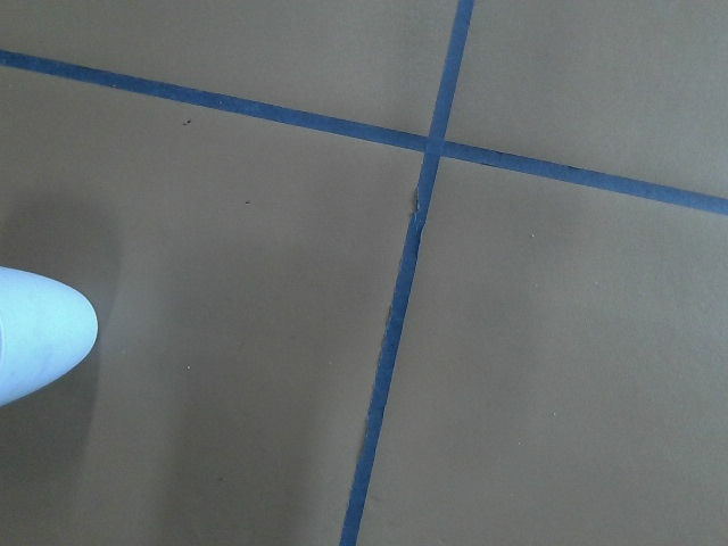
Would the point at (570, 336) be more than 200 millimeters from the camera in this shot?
yes
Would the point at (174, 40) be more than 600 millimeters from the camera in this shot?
no
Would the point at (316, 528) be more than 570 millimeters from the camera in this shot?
no
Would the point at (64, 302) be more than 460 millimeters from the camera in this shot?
no
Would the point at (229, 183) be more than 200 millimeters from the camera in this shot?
yes
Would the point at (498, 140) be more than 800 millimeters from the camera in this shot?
no
